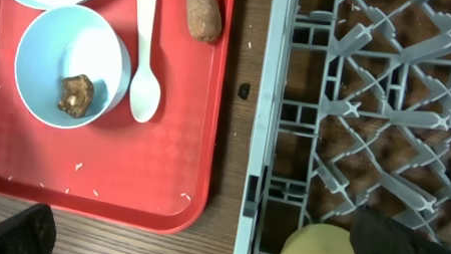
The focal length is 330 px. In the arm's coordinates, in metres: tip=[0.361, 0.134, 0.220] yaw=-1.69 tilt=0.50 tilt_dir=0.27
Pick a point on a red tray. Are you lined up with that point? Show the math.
Red tray: at (35, 183)
Going straight down, the gripper lands at: (250, 144)
Error right in the picture ≈ -0.246 m
Error up in the picture ≈ -0.052 m
Picture right, in the arm's axes = (cos(yaw), sin(yaw)) = (cos(-1.69), sin(-1.69)) = (-0.119, -0.993)
Picture up, in the arm's axes = (-sin(yaw), cos(yaw)) = (0.993, -0.119)
Move = error right × picture right + error up × picture up = -0.246 × (-0.119, -0.993) + (-0.052) × (0.993, -0.119) = (-0.022, 0.250) m
Target = tip + move = (0.361, 0.134) + (-0.022, 0.250) = (0.339, 0.384) m
Distance to move = √((-0.022)² + 0.250²) = 0.251 m
Lined up (within 0.02 m)? 0.251 ≥ 0.02, so no
